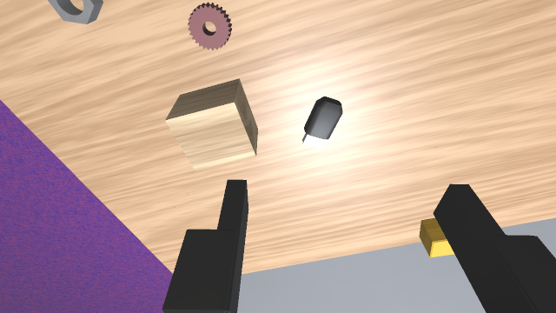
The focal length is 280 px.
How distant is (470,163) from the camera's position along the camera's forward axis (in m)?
0.293

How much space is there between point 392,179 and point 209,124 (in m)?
0.206

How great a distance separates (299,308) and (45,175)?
140.3 centimetres

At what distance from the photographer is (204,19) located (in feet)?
0.632

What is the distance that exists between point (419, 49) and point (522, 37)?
7.8 centimetres

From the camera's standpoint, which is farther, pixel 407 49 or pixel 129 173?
pixel 129 173

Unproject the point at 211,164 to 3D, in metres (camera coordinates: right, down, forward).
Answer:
(-0.055, 0.007, 0.231)

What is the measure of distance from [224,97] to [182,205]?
16.8 cm

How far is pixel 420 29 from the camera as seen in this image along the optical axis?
21.0 cm

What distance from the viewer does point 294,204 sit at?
32.5cm

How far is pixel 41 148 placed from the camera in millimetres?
1214

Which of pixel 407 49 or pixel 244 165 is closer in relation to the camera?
pixel 407 49

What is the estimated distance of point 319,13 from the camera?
0.202m

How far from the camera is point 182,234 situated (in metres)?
0.354

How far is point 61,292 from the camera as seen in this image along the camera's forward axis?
197.3 cm

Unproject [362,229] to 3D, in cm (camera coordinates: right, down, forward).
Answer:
(10.8, 9.2, 35.6)
